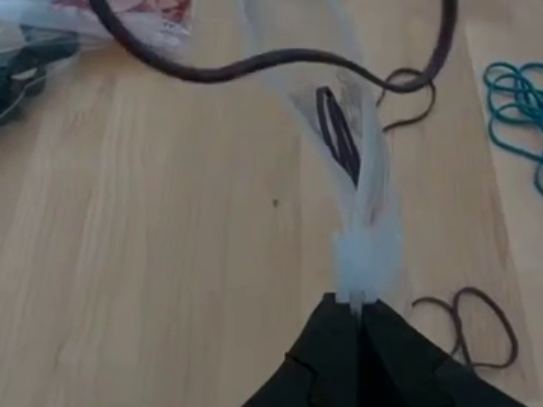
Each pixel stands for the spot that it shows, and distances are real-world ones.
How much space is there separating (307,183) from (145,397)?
0.154 meters

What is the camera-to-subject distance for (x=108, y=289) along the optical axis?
278 millimetres

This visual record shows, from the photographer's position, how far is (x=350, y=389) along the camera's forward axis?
0.063 meters

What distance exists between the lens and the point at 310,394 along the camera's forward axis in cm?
6.1

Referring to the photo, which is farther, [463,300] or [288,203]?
[288,203]

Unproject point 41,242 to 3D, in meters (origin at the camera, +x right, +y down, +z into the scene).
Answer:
(-0.132, 0.023, 0.293)

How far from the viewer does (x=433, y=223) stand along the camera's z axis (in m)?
0.296

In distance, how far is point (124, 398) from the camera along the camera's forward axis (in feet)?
0.817

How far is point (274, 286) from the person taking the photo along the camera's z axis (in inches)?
10.91

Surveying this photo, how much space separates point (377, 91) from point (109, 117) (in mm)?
185

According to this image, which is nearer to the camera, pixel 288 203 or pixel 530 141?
pixel 288 203

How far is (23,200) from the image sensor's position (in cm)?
30.7

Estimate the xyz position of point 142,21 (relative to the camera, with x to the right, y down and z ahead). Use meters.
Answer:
(-0.090, -0.129, 0.362)

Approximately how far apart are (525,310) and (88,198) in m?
0.268

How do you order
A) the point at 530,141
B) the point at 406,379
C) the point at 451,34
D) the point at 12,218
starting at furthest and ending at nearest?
the point at 451,34 > the point at 530,141 > the point at 12,218 > the point at 406,379

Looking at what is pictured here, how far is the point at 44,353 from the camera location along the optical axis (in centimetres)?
26.1

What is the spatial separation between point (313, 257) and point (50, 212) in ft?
0.523

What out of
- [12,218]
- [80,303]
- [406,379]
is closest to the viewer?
[406,379]

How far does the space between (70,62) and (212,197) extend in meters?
0.151

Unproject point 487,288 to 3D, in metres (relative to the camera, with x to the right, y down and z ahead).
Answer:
(0.127, 0.049, 0.275)

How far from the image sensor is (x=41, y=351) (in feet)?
0.859

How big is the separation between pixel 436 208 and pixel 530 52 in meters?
0.168

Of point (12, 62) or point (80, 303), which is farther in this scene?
point (12, 62)
